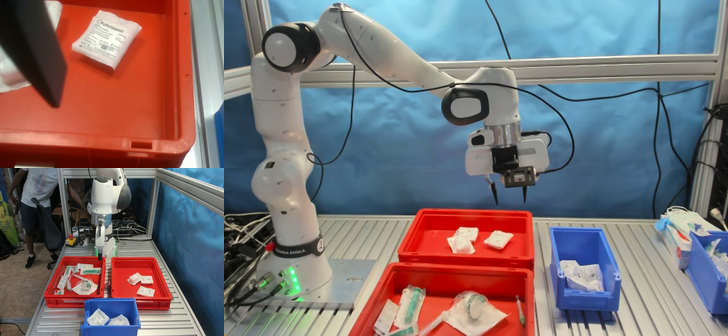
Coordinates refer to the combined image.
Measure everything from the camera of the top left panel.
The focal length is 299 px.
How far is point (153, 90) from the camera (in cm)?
43.0
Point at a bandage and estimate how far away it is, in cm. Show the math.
Pixel: (107, 38)
Edges: (88, 26), (126, 50)
Size in pixels = √((126 − 88)² + (50 − 26)²) = 45 px
True size ≈ 6.7 cm
Distance = focal length × true size / size in pixels = 299 × 6.7 / 45 = 44.5 cm
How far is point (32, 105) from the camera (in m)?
0.396
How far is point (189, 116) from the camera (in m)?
0.324
